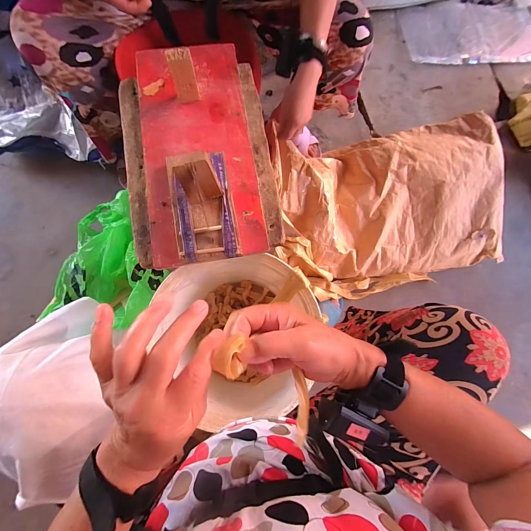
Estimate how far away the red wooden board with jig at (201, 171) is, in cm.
39.2
